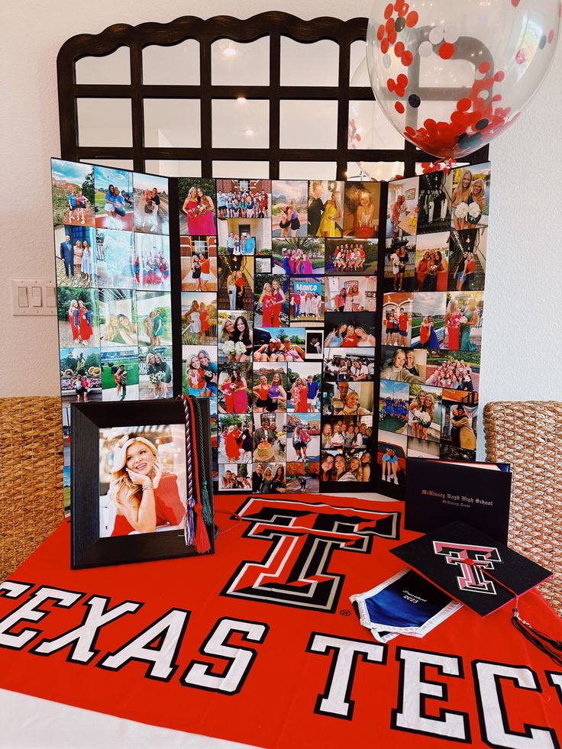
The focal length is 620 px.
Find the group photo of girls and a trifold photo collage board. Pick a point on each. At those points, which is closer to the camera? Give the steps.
Group photo of girls: at (470, 197), depth: about 157.7 cm
Trifold photo collage board: at (281, 315), depth: about 174.2 cm
Comparison: 157.7 < 174.2
Closer: group photo of girls
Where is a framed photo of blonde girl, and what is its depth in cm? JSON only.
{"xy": [134, 482], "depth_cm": 131.9}
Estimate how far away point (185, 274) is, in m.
1.706
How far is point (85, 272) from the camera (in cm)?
155.7
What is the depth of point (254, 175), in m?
1.715
